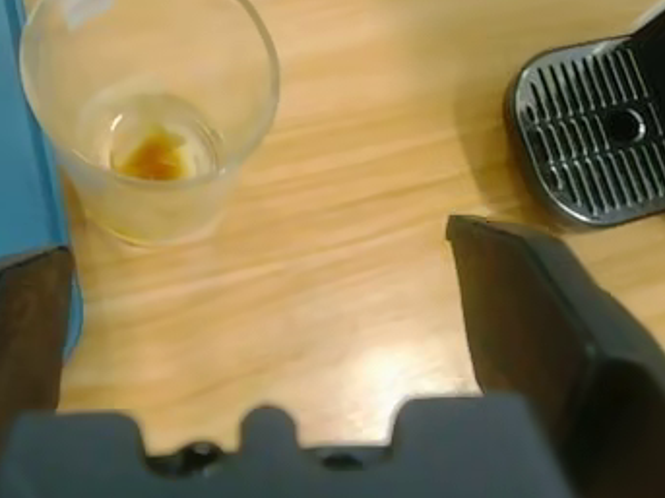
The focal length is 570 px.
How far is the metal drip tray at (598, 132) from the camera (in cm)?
25.5
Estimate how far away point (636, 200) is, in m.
0.256
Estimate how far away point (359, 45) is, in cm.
27.2
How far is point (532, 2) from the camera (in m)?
0.294
